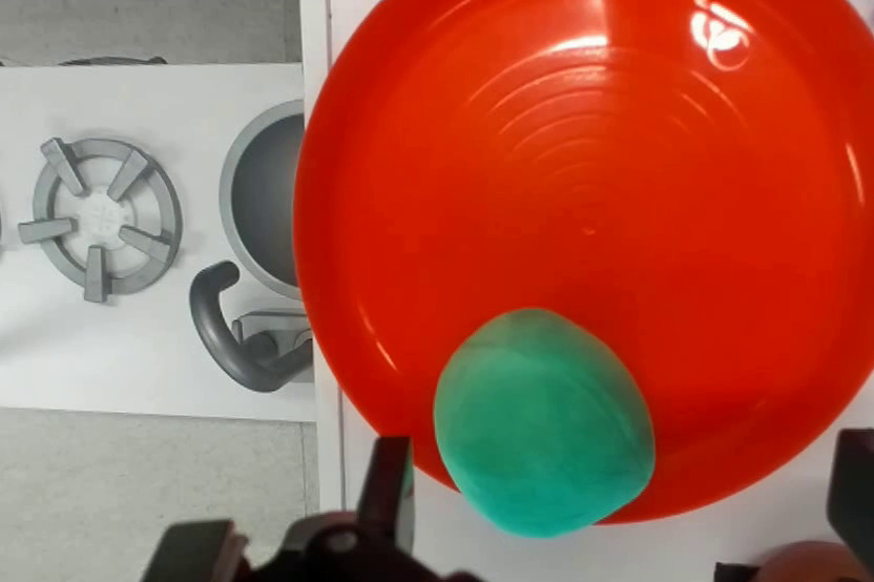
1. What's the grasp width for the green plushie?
My estimate is 56 mm.
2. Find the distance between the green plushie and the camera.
Around 196 mm.
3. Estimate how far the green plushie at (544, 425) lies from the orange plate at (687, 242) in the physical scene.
Close to 85 mm.
